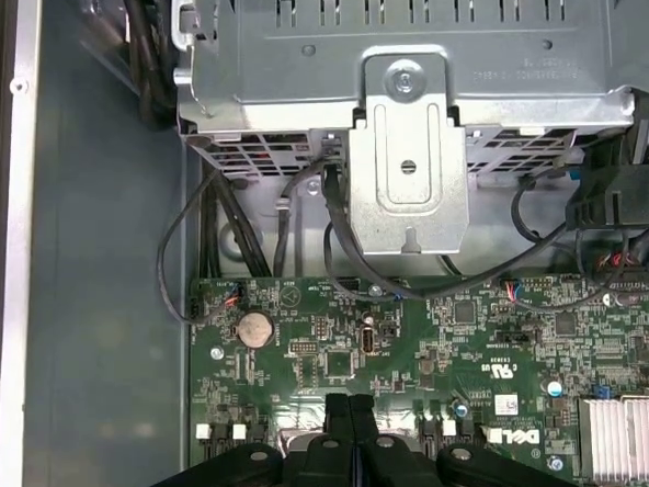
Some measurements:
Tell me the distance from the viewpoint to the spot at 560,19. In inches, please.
About 7 in.

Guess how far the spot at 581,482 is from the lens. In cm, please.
Depth: 25 cm.

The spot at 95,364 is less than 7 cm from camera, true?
No.

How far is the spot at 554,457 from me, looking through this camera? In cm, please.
The camera is 25 cm from the spot at 554,457.

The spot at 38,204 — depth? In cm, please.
Close to 13 cm.

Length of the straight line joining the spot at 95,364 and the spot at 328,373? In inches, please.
It's about 5 in.

